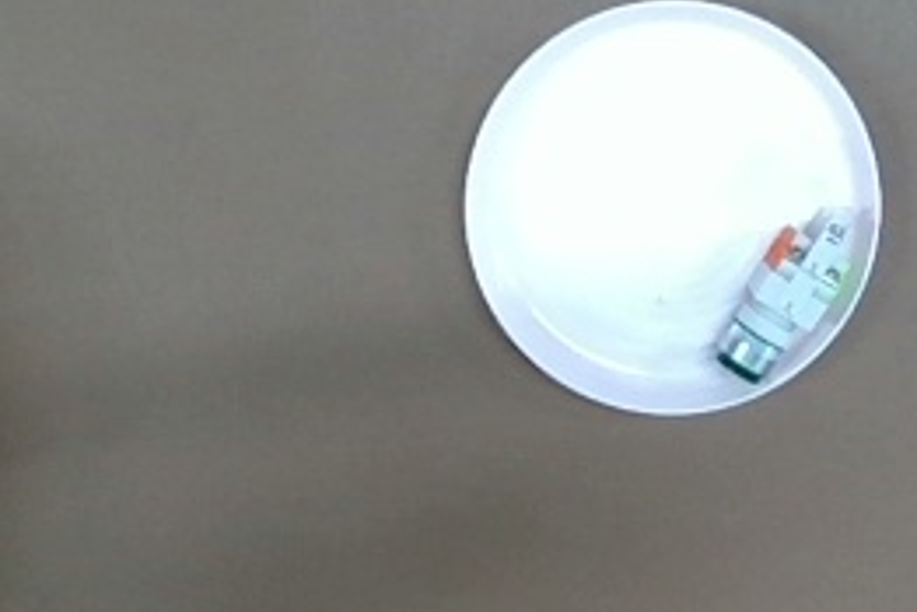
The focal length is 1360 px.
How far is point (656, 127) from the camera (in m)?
0.610
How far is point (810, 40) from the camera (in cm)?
60.6
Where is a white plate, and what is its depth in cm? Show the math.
Position in the image: (666, 134)
Edge pixels: (467, 208), (880, 208)
Size in the image = 880 − 467 = 413 px
Physical size ≈ 18.5 cm
Distance from the camera = focal length × physical size / size in the image = 1360 × 18.5 / 413 = 60.9 cm
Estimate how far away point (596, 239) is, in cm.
61.9
